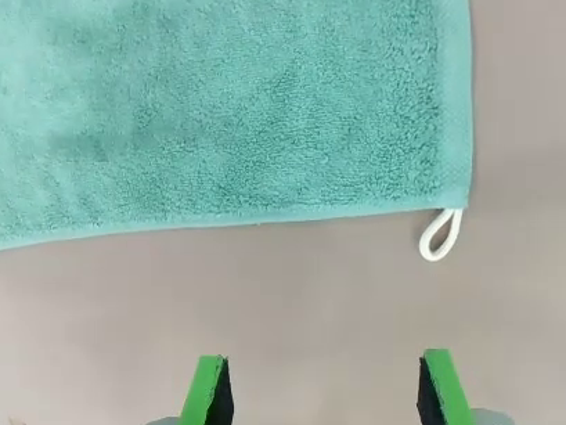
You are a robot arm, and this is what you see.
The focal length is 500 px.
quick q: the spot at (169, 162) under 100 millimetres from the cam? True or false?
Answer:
False
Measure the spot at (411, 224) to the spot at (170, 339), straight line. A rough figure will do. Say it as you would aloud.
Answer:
One hundred sixty-seven millimetres
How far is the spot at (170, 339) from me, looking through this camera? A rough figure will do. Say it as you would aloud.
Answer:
Three hundred ten millimetres
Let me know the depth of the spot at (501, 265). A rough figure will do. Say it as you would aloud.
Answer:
Two hundred sixty-four millimetres
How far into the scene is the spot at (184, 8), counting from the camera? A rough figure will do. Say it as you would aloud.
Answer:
Two hundred forty-six millimetres
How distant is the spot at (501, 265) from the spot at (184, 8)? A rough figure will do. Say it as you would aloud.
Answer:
Two hundred twenty-two millimetres
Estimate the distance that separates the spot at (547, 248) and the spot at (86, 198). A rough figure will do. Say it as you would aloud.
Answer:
Two hundred seventy-one millimetres
